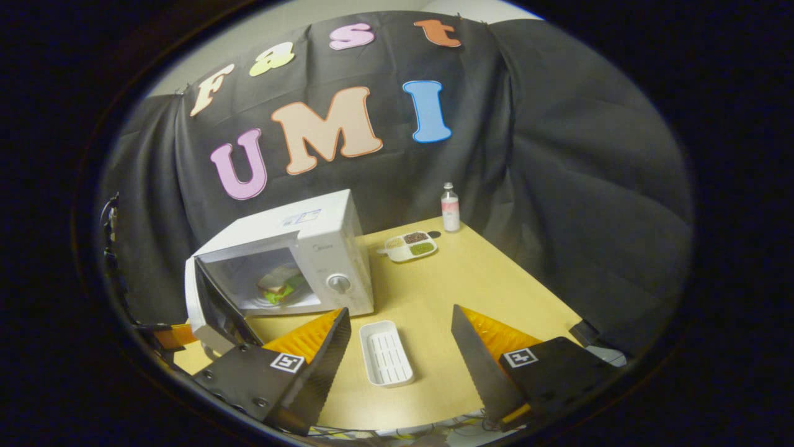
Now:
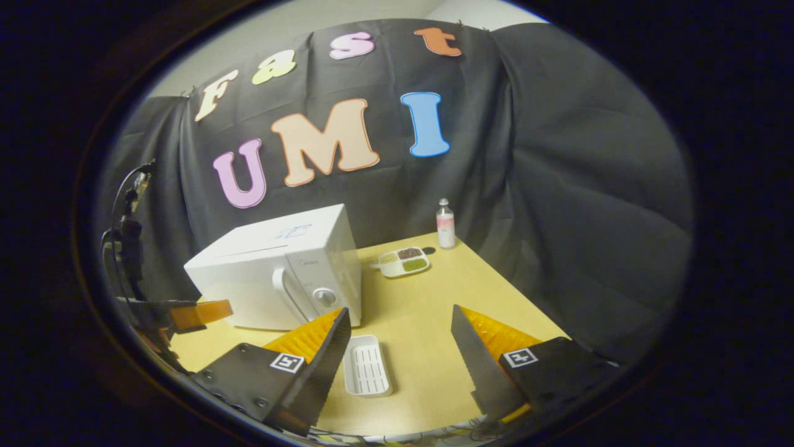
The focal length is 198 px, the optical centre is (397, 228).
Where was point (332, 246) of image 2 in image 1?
[345, 230]
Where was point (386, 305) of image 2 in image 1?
[397, 289]
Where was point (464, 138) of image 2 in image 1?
[465, 125]
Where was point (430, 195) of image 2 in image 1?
[433, 180]
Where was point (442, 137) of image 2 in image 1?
[444, 123]
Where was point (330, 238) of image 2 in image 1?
[343, 220]
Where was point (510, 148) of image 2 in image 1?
[510, 135]
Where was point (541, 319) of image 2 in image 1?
[549, 301]
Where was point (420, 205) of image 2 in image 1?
[424, 190]
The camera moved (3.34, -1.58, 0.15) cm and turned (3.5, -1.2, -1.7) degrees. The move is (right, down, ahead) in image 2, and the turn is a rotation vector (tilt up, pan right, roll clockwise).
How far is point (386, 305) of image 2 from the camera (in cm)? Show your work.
Same point in image 1: (397, 289)
Lens distortion: too large to triangulate
Depth ~ 45.8 cm
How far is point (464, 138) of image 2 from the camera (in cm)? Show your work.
Same point in image 1: (465, 125)
Lens distortion: too large to triangulate
Depth ~ 64.0 cm
